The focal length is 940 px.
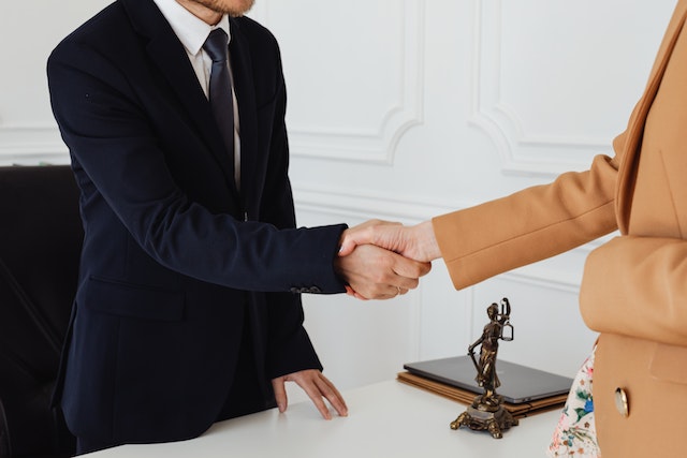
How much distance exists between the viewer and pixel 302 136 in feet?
10.8

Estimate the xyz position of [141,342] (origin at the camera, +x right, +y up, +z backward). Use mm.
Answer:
(-377, -212, -1749)

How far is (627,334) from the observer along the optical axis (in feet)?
3.64

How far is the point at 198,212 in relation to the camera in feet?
5.56

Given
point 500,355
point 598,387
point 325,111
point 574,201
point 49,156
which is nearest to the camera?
point 598,387

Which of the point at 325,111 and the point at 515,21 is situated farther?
the point at 325,111

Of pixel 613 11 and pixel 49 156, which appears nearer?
pixel 613 11

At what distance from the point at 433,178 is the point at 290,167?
0.68 m

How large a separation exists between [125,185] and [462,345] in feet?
4.59

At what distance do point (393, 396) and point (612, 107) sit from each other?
35.3 inches

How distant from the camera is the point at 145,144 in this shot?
65.9 inches

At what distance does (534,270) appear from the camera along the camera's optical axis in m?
2.52

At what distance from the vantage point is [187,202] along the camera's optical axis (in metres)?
1.72

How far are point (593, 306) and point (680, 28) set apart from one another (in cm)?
35

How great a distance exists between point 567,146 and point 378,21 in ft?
2.77

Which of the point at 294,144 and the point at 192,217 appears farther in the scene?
the point at 294,144

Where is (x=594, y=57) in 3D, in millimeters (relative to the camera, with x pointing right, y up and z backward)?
(615, 422, -2307)

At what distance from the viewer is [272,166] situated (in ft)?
6.66

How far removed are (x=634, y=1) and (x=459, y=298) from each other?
995 millimetres

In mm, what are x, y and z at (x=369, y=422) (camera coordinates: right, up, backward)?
(51, -375, -1822)

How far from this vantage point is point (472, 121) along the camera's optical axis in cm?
262

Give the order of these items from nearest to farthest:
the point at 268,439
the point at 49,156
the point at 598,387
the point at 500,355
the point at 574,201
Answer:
1. the point at 598,387
2. the point at 574,201
3. the point at 268,439
4. the point at 500,355
5. the point at 49,156

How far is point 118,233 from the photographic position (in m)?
1.77
